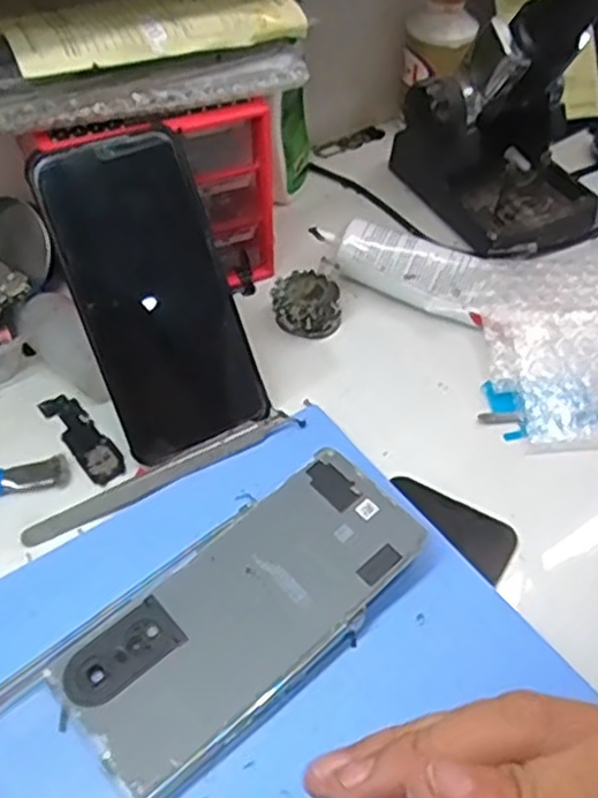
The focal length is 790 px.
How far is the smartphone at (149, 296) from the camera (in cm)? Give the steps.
Opposite edges: (96, 140), (207, 441)
Actual size across the view ≈ 16.7 cm
Size in the image = √((207 - 96)² + (441 - 140)²) = 321 px
Depth = focal length × actual size / size in the image = 790 × 16.7 / 321 = 41.1 cm
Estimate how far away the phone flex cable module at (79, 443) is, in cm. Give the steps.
Opposite edges: (54, 397), (114, 479)
Actual size across the view ≈ 5.5 cm
Size in the image = √((114 - 54)² + (479 - 397)²) = 102 px
Depth = focal length × actual size / size in the image = 790 × 5.5 / 102 = 42.6 cm
